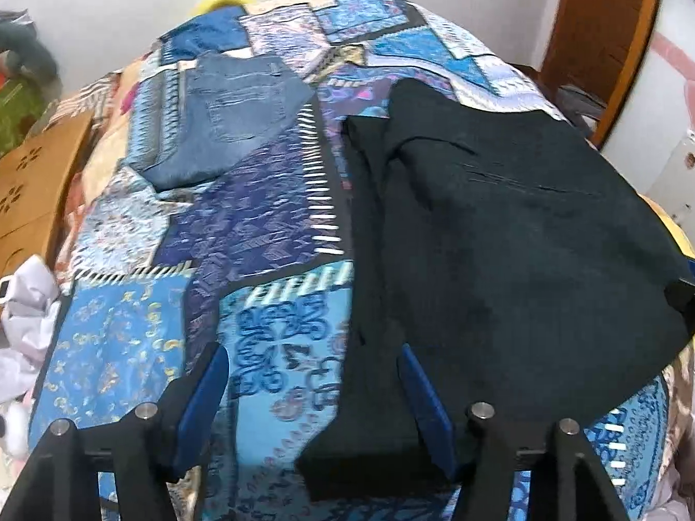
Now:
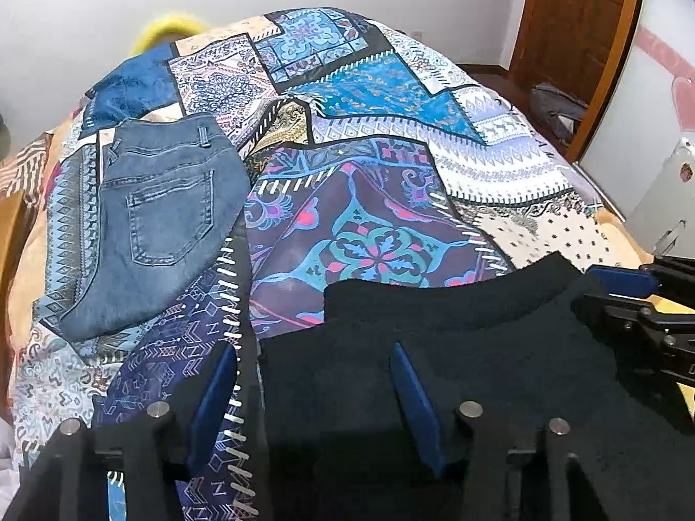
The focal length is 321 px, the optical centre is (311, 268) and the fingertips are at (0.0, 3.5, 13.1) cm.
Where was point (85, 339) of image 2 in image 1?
[161, 190]
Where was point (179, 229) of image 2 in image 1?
[255, 121]
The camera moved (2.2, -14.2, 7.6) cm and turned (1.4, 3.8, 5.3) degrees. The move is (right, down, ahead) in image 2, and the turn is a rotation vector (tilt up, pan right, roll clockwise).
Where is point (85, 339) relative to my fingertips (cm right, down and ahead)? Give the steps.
Match in image 1: (161, 190)
Lens distortion: too large to triangulate
Depth by eye ≈ 25.7 cm
Right of the camera ≈ -22.8 cm
Down from the camera ≈ 7.2 cm
From the fingertips = (right, down, depth) − fingertips = (-22.8, 7.2, 25.7) − (0.0, 3.5, 13.1) = (-22.8, 3.7, 12.6) cm
Between the fingers? no
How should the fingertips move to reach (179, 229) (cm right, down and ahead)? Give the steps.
Match in image 1: (255, 121)
Lens distortion: too large to triangulate
Depth by eye ≈ 32.4 cm
Right of the camera ≈ -14.4 cm
Down from the camera ≈ -4.2 cm
From the fingertips = (right, down, depth) − fingertips = (-14.4, -4.2, 32.4) − (0.0, 3.5, 13.1) = (-14.4, -7.7, 19.3) cm
Between the fingers? no
